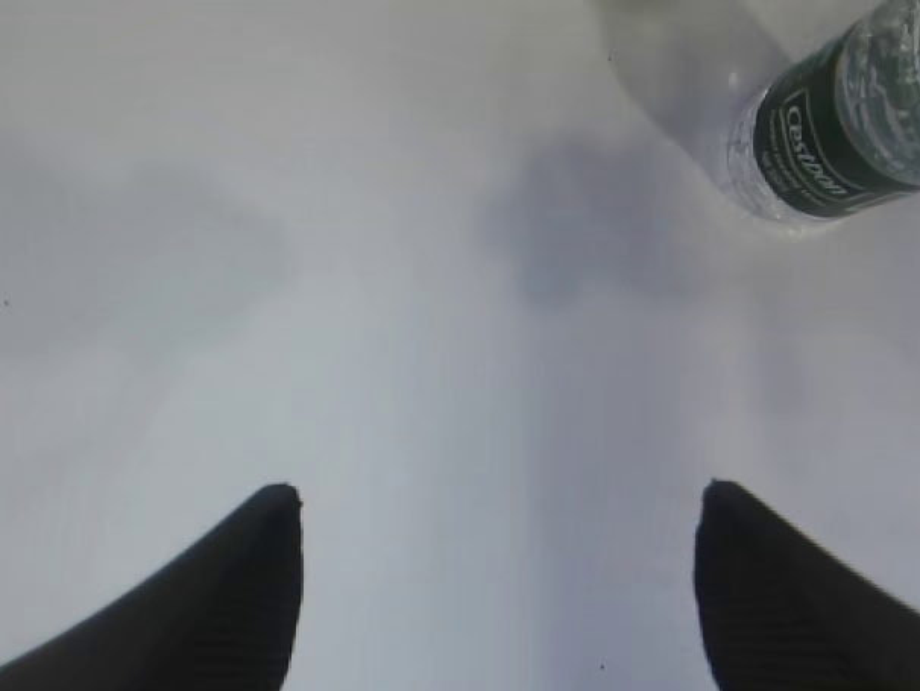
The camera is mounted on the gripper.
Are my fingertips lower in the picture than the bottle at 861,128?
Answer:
Yes.
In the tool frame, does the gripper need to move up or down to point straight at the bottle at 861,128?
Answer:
Shift up.
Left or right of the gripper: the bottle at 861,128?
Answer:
Right.
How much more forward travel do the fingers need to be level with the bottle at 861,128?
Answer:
About 12.4 centimetres, forward only.
